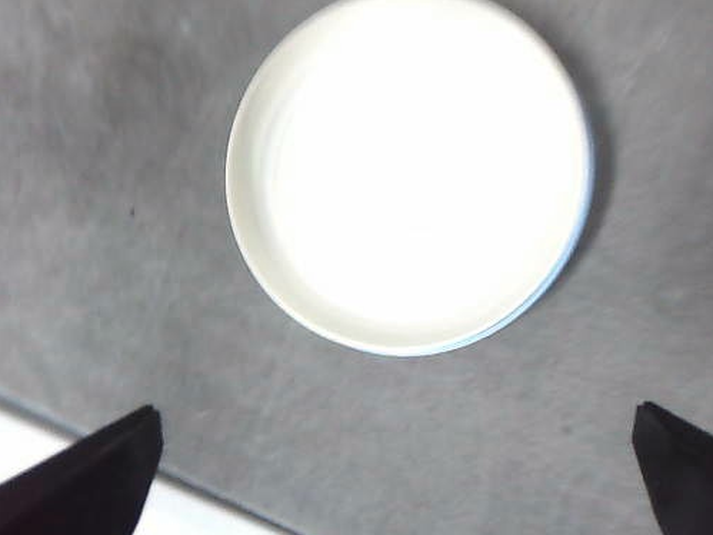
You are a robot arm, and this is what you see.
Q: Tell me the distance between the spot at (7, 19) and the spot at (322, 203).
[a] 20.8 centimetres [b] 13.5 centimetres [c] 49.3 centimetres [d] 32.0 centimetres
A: d
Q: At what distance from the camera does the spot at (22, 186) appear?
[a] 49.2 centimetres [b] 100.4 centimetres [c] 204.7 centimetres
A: a
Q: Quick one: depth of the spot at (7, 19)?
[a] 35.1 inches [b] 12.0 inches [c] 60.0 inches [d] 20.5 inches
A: d
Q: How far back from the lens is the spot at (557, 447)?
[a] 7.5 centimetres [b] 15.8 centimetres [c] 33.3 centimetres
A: c
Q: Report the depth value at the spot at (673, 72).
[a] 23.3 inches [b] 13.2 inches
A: b
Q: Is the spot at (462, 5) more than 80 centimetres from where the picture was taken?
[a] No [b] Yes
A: a
